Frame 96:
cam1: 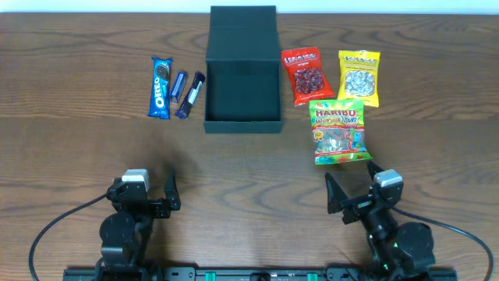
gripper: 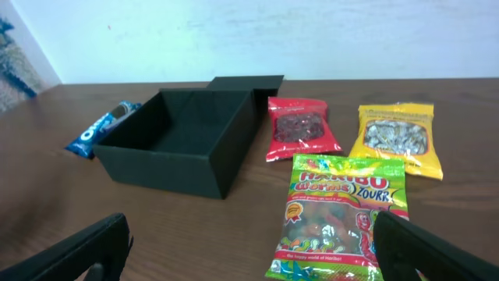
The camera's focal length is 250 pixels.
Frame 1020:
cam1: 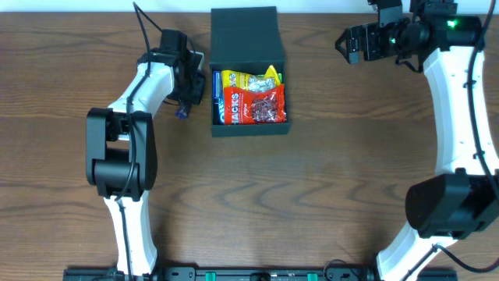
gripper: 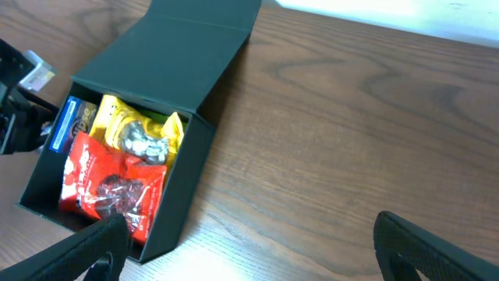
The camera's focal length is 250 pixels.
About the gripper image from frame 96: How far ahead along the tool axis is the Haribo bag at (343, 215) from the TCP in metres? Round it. 0.15 m
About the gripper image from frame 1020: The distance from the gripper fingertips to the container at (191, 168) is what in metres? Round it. 0.25 m
